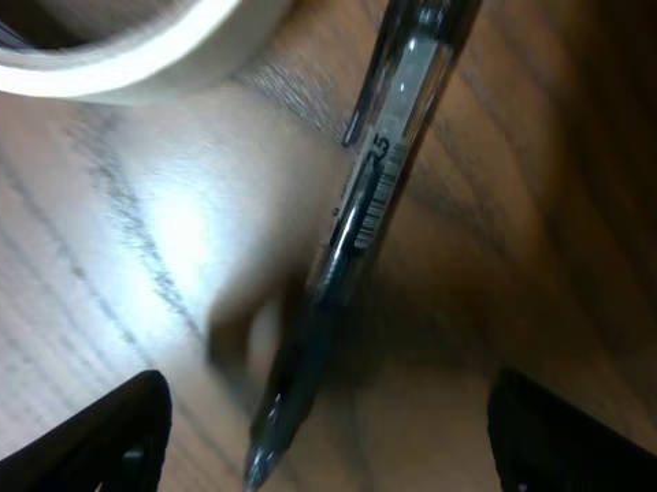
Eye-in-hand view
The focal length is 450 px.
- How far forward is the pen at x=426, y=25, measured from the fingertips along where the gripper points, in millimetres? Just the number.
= 28
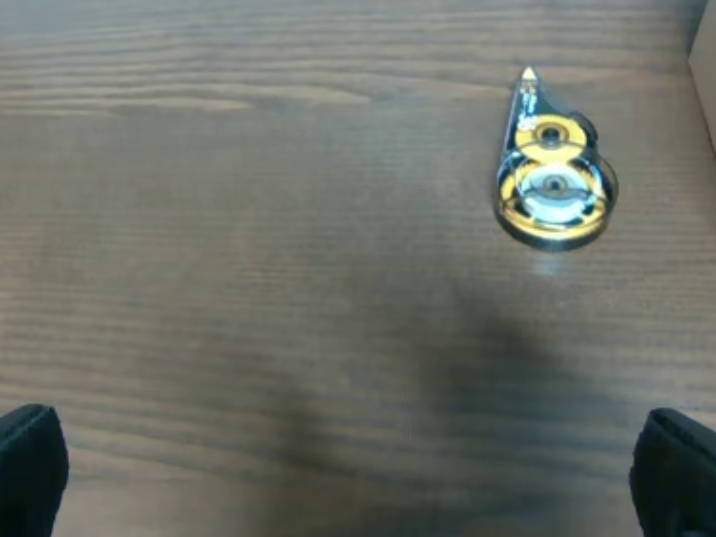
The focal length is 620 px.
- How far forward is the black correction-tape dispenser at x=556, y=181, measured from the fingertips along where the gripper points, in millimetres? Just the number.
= 157
